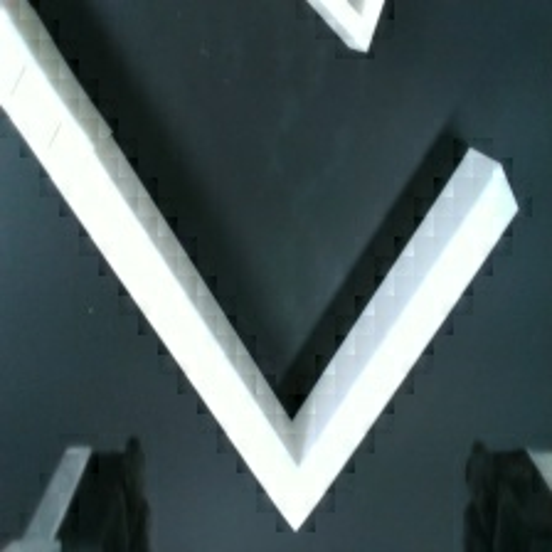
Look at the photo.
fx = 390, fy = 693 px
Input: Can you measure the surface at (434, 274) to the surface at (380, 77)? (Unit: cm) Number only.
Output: 7.1
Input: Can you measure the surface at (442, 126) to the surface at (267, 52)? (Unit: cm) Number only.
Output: 10.9
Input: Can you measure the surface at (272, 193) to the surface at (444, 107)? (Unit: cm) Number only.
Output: 10.8
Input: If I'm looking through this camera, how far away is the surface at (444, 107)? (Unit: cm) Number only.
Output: 23.5
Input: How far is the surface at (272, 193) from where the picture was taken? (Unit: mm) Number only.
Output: 232
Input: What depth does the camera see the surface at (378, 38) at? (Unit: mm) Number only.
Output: 223
